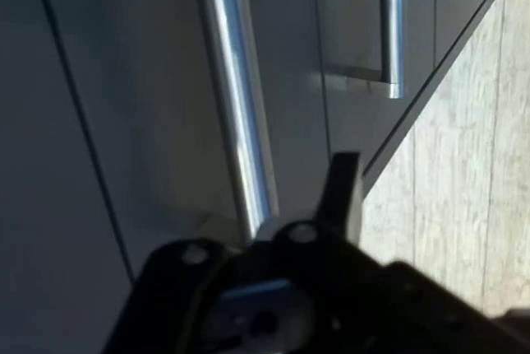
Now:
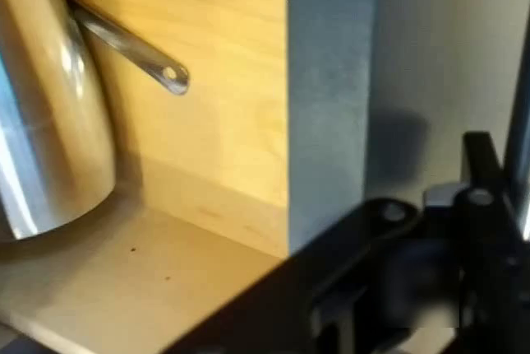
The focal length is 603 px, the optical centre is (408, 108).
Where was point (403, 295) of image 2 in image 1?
on the gripper
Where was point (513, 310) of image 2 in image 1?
on the gripper
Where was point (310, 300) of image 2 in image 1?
on the gripper
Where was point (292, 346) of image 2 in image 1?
on the gripper
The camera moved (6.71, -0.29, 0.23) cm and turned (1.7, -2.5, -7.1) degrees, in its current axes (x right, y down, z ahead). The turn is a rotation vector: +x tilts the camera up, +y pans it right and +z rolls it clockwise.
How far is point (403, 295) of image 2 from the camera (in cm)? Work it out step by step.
Same point in image 1: it moves with the camera, so can't triangulate
Depth by eye ≈ 12.0 cm
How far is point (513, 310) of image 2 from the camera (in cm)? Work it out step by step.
Same point in image 1: it moves with the camera, so can't triangulate
Depth by eye ≈ 8.7 cm
